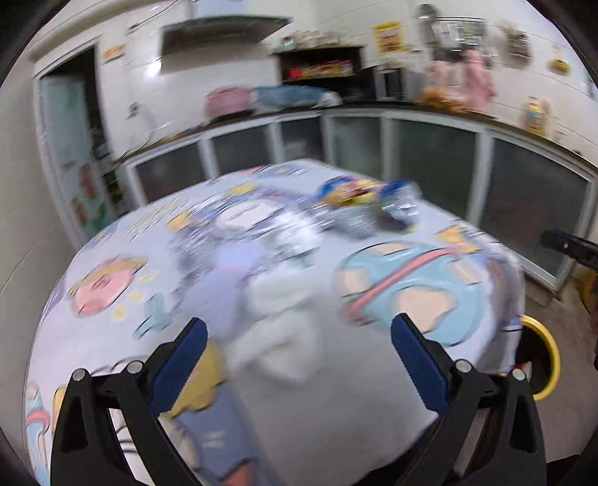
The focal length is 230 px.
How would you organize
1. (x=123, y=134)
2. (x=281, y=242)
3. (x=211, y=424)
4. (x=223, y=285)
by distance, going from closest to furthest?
(x=211, y=424)
(x=223, y=285)
(x=281, y=242)
(x=123, y=134)

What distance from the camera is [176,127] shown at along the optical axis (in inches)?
56.67

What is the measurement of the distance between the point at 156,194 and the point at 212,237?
1104 mm

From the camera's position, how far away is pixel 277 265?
295mm

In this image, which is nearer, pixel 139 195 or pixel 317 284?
pixel 317 284

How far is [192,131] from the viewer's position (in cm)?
110.0

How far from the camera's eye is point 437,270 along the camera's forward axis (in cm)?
24.9

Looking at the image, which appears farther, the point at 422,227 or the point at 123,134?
the point at 123,134

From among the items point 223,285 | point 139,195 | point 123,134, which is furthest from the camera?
point 123,134

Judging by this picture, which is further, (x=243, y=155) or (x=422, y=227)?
(x=243, y=155)

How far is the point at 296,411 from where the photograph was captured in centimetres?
14.5

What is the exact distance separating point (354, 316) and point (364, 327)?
16mm

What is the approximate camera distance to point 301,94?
1.31 metres

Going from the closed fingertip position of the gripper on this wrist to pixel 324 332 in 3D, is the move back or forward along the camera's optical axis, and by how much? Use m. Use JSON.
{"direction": "forward", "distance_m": 0.072}

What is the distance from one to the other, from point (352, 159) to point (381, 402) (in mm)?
1594

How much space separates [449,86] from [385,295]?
1194 mm

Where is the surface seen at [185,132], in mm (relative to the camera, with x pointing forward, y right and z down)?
(1094, -670, -716)

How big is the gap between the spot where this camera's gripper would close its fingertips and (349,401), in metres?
0.09

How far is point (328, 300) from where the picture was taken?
0.774 ft

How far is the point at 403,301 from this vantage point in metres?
0.22

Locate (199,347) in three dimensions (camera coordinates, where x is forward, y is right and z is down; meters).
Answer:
(0.098, -0.048, 0.045)

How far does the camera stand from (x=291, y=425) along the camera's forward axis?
136 mm

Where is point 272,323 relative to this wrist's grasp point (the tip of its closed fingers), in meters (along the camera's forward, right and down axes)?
(0.055, -0.022, 0.023)

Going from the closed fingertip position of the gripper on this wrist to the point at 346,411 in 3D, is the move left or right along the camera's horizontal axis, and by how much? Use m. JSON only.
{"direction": "right", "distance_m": 0.036}

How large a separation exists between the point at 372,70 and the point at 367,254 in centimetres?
143.7

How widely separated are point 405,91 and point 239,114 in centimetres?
111.7

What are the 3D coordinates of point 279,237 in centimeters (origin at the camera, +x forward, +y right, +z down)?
(31.8, -2.8, -2.3)
